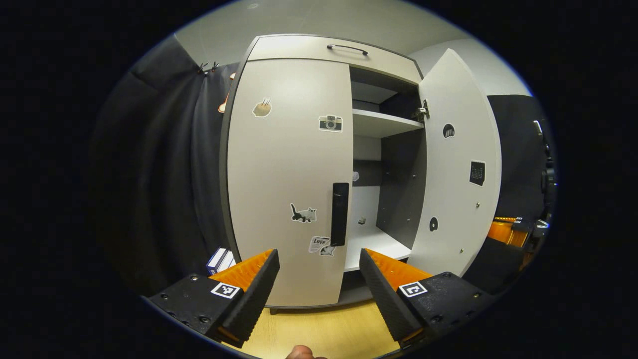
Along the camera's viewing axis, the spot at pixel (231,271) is 8.9 cm out.
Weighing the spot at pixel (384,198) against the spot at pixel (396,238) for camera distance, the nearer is the spot at pixel (396,238).
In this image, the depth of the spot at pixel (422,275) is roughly 7.5 cm.
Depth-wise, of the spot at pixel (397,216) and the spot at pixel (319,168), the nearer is the spot at pixel (319,168).
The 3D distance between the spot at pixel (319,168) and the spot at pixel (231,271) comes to 24.2 cm.
